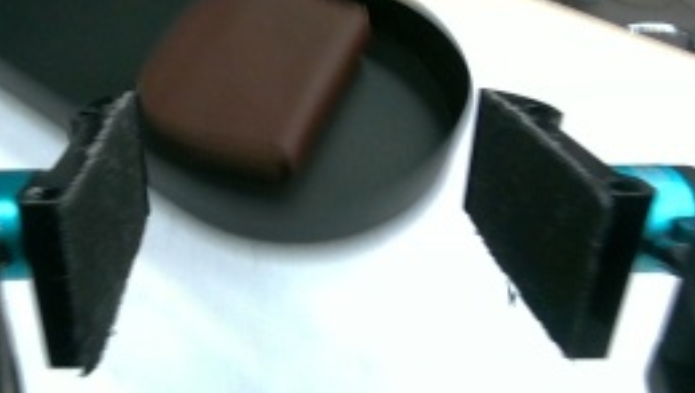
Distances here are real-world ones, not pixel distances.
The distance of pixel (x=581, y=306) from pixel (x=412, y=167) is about 179 millimetres.
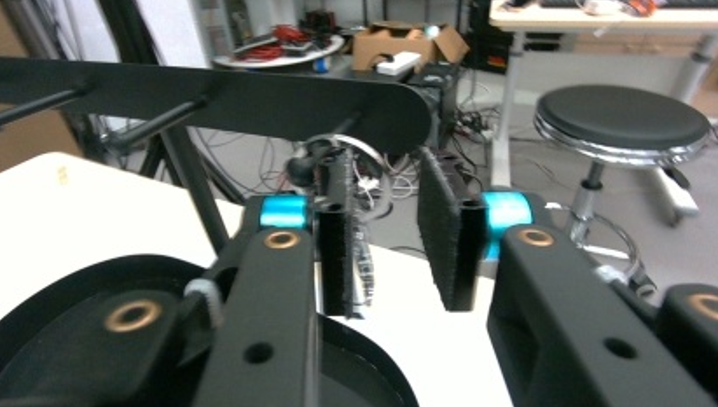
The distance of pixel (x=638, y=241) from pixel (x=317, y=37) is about 2308 millimetres.
